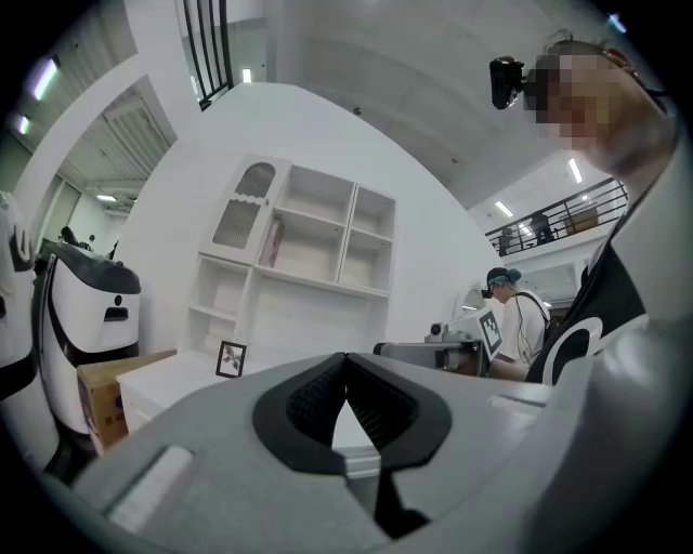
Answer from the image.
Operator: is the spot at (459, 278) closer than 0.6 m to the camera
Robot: no
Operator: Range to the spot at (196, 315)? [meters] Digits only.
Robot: 0.657
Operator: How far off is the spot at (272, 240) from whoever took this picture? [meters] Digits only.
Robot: 0.816
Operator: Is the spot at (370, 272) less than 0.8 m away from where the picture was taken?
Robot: no
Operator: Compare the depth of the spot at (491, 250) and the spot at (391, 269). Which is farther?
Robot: spot at (491, 250)
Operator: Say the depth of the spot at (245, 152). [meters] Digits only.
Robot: 1.050
